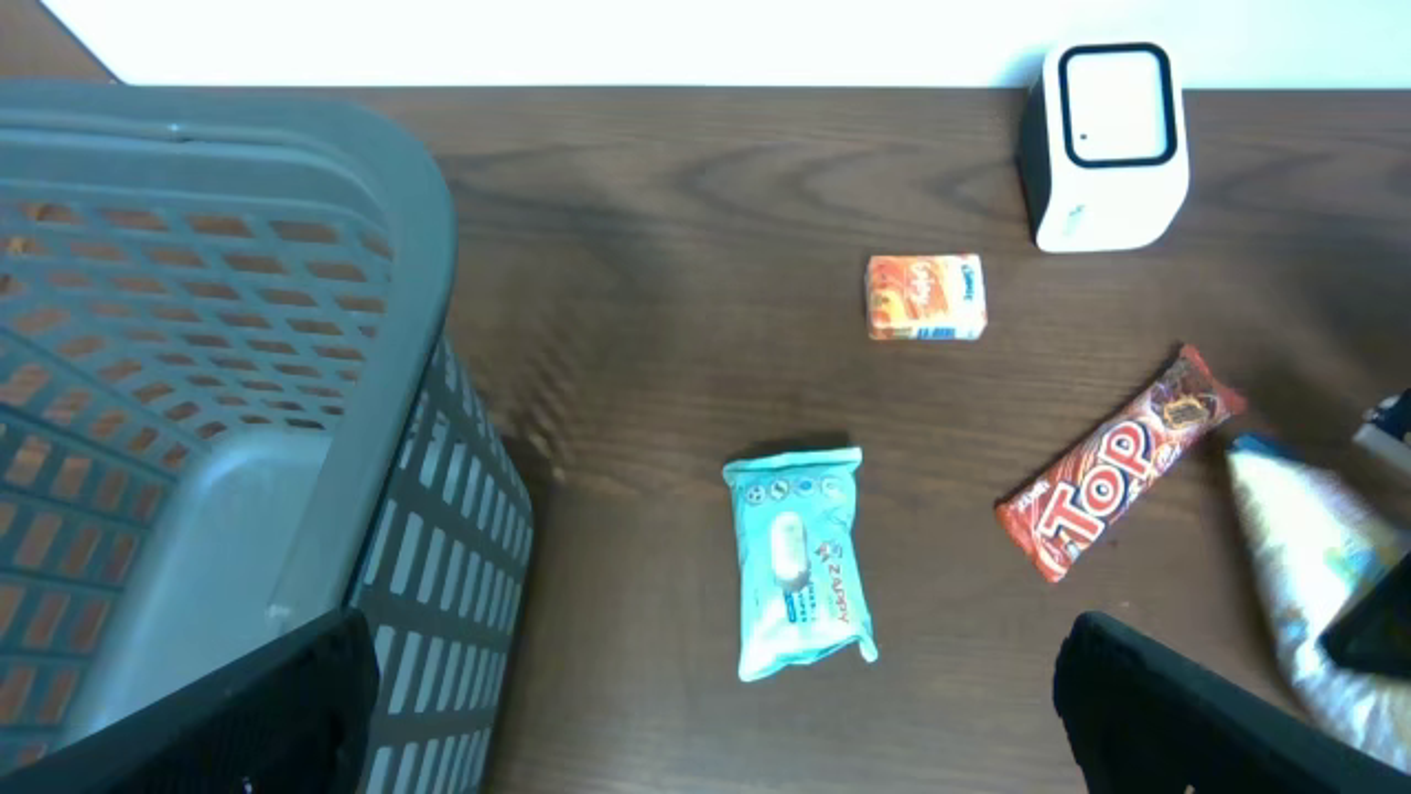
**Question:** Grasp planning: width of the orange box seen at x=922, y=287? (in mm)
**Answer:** 76 mm.

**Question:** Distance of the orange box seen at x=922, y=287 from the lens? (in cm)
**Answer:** 47.6 cm.

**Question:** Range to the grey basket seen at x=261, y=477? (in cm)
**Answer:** 45.9 cm.

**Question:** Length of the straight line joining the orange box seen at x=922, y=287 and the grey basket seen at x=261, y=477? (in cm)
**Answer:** 44.9 cm.

